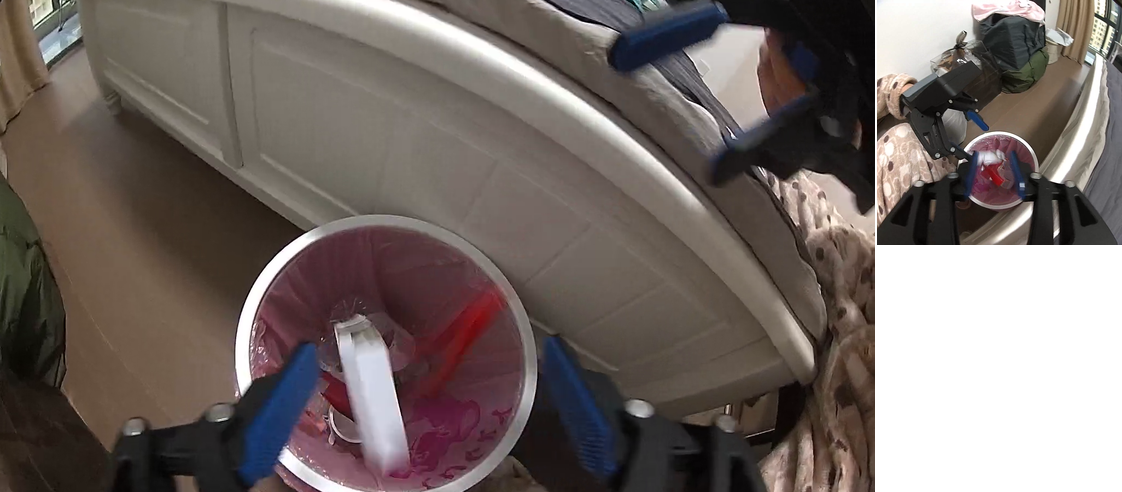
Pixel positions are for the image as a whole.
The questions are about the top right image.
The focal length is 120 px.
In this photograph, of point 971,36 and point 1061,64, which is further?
point 1061,64

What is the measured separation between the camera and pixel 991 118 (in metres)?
0.782

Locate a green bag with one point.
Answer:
(1028, 75)

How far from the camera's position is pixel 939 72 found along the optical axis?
41.2 cm

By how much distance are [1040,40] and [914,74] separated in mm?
915

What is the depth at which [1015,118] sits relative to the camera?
0.783 meters

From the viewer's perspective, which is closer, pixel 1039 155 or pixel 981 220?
pixel 981 220

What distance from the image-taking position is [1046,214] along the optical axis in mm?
43

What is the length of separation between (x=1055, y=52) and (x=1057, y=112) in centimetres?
82.2

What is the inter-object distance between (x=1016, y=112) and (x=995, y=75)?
29.2cm

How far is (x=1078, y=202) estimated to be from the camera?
0.161ft

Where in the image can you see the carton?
(988, 157)

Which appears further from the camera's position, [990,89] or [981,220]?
[990,89]

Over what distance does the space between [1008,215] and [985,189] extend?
17.2cm

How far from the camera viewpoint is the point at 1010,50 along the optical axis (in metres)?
0.592

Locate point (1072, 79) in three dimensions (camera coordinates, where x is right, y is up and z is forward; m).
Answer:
(0.849, 0.504, 1.084)

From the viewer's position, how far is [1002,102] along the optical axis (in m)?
0.858

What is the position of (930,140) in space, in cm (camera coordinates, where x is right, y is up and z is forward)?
(-10.4, -2.7, 15.0)

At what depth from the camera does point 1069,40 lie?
0.901 metres
